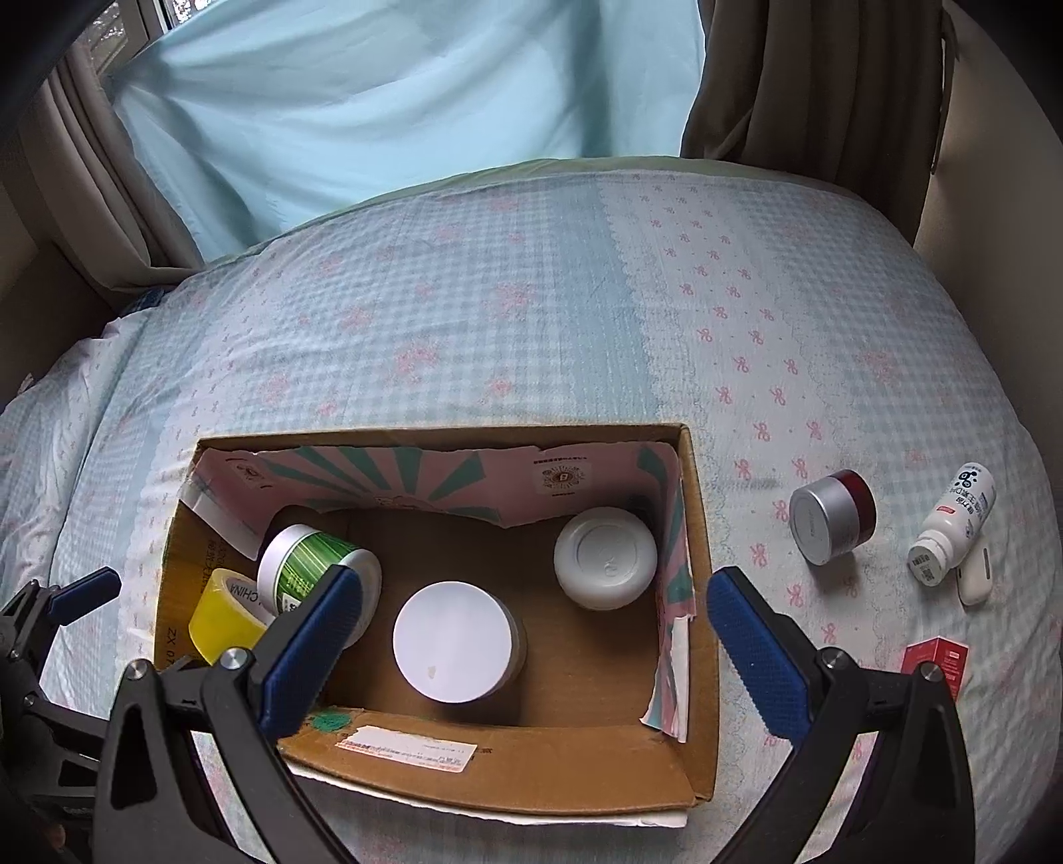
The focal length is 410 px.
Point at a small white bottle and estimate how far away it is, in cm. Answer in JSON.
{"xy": [605, 559], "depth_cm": 20.4}
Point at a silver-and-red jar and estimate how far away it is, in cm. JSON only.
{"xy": [831, 516], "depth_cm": 18.9}
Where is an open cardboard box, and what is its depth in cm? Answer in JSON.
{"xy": [532, 765], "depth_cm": 14.7}
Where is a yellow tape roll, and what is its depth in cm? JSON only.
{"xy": [220, 615], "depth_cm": 16.5}
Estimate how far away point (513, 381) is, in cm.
31.6
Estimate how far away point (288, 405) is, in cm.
35.0
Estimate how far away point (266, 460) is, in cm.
22.0
